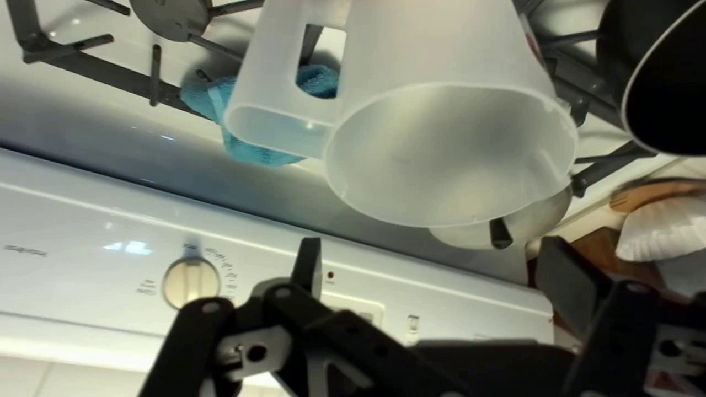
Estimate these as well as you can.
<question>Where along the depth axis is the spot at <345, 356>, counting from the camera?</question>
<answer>0.084 meters</answer>
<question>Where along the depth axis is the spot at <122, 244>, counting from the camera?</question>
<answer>0.382 meters</answer>
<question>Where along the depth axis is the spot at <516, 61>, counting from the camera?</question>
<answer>0.200 meters</answer>
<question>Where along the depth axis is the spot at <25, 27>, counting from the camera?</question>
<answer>0.365 meters</answer>
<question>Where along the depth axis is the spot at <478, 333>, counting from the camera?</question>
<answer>0.518 meters</answer>
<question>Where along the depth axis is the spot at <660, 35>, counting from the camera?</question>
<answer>0.239 meters</answer>
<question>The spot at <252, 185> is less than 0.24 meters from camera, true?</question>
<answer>nope</answer>
